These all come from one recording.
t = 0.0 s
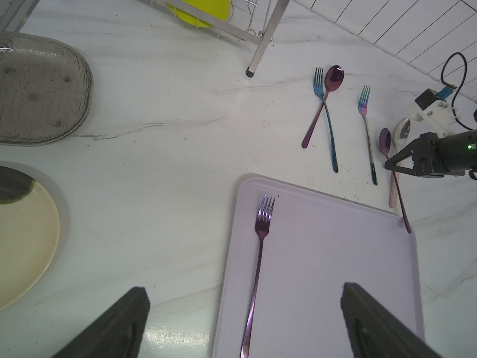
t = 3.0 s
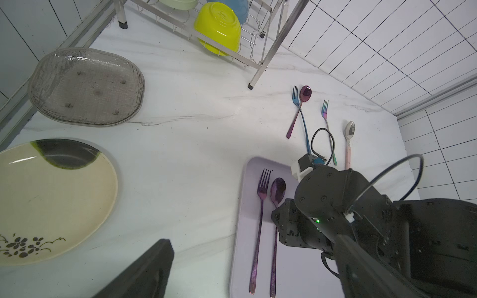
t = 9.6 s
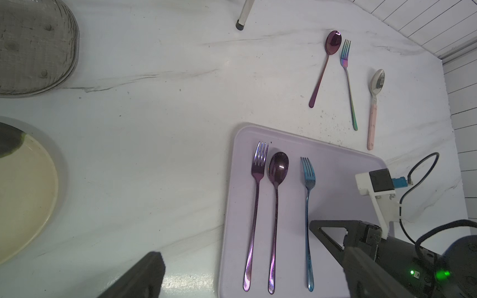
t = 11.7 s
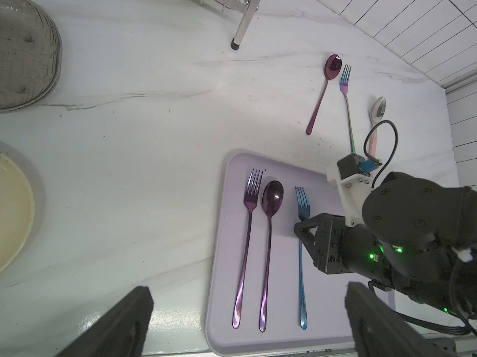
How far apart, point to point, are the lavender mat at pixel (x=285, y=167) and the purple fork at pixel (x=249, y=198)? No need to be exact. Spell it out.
ten centimetres

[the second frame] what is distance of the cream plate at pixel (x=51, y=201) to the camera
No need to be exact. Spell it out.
twenty-three centimetres

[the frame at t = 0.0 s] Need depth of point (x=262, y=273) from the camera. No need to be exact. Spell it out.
thirty centimetres

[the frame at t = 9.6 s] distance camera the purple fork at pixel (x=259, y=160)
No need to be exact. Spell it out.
thirty-two centimetres

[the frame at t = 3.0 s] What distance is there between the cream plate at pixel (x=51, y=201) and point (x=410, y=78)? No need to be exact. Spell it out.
one hundred five centimetres

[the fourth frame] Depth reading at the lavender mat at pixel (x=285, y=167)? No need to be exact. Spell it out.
thirty-seven centimetres

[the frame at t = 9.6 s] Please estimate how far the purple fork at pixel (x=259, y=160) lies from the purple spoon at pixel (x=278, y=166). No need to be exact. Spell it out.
three centimetres

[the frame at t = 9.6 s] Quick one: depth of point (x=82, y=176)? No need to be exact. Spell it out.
twenty-four centimetres

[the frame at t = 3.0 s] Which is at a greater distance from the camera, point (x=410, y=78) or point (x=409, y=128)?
point (x=409, y=128)

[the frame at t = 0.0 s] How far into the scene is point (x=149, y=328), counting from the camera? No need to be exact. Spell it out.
twenty-four centimetres

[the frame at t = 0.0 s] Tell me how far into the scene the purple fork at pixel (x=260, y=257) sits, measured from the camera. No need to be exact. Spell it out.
thirty centimetres

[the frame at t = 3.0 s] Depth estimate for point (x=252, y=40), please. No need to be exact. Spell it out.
fifty-three centimetres

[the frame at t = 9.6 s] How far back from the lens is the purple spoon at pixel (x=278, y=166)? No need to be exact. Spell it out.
thirty-one centimetres

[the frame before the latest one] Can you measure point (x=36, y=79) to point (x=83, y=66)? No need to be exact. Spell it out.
five centimetres

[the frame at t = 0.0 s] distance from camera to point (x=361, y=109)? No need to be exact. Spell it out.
forty-six centimetres

